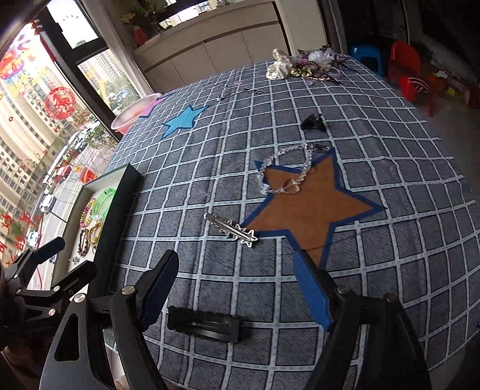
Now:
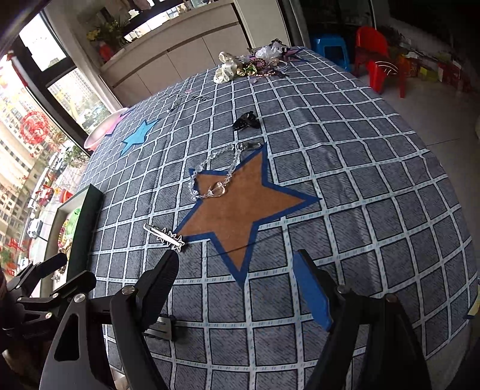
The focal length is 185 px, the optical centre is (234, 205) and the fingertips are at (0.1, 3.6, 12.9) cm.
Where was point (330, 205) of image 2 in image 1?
[394, 215]
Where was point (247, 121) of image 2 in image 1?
[315, 123]
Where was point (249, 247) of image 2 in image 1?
[326, 247]
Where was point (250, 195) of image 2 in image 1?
[324, 197]
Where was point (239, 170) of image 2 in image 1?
[312, 171]
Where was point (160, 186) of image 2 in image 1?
[220, 175]
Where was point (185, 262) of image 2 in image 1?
[255, 259]
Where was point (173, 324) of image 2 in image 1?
[240, 325]
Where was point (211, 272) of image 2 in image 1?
[286, 270]
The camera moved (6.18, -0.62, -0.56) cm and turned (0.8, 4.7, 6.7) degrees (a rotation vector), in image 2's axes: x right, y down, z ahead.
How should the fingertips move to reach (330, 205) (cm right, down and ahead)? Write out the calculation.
Match in image 1: (394, 215)
Lens distortion: too large to triangulate
Depth by eye ≈ 15.3 cm
Right of the camera ≈ 8.8 cm
Down from the camera ≈ 0.1 cm
Offset = (right, down, depth) - fingertips = (8.8, 0.1, 15.3) - (0.1, 3.6, 12.9) = (8.7, -3.5, 2.4) cm
Is that point where the fingertips would close? no
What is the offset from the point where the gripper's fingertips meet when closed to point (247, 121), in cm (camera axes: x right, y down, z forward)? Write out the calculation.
Match in image 1: (315, 123)
Lens distortion: too large to triangulate
Depth by eye ≈ 23.4 cm
Right of the camera ≈ 1.8 cm
Down from the camera ≈ -11.4 cm
Offset = (right, down, depth) - fingertips = (1.8, -11.4, 23.4) - (0.1, 3.6, 12.9) = (1.7, -15.0, 10.5) cm
Is that point where the fingertips would close? no
